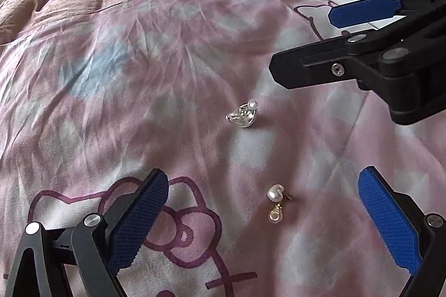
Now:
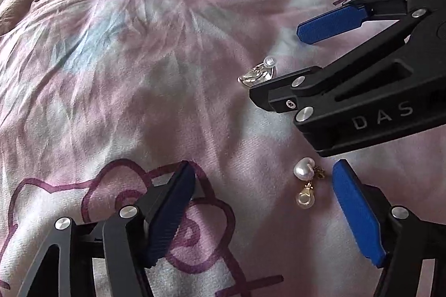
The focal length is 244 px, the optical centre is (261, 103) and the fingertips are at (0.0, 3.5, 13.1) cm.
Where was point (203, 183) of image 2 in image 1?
[196, 196]
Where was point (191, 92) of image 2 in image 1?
[187, 125]
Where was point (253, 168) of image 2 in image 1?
[236, 188]
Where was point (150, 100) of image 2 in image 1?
[153, 130]
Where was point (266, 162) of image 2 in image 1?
[246, 185]
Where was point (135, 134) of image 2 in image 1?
[141, 158]
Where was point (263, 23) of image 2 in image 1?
[250, 63]
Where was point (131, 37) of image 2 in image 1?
[134, 69]
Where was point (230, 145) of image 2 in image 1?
[218, 169]
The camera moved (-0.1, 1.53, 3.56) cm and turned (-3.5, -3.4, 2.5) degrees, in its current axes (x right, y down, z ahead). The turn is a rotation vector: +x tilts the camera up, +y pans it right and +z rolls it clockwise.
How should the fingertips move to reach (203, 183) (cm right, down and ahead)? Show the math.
In image 1: (196, 196)
Lens distortion: too large to triangulate
Depth ≈ 11.5 cm
Right of the camera ≈ -2.9 cm
Down from the camera ≈ 4.0 cm
Offset = (right, down, depth) - fingertips = (-2.9, 4.0, 11.5) - (0.0, 3.5, 13.1) = (-2.9, 0.5, -1.6) cm
Between the fingers? maybe
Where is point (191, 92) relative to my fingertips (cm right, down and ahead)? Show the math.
In image 1: (187, 125)
Lens distortion: small
Corrected for the turn = (187, 125) rotated by (3.5, 3.4, -2.5) degrees = (203, 113)
Parallax in y = 113 - 92 = 21 px
Pixels from centre = 113 - 103 = 10 px
Depth = (focal length * move down - pixels from centre * move ahead) / parallax = (244 * 1.53 - 10 * 3.56) / 21 = (373.32 - 35.6) / 21 = 337.72 / 21 = 16.1 cm
Right of the camera = (x - centre x) * depth / focal length = (191 - 261) * 16.1 / 244 = -4.6 cm
Down from the camera = (y - centre y) * depth / focal length = (92 - 103) * 16.1 / 244 = -0.7 cm
Offset = (right, down, depth) - fingertips = (-4.6, -0.7, 16.1) - (0.0, 3.5, 13.1) = (-4.6, -4.2, 3.0) cm
Between the fingers? no
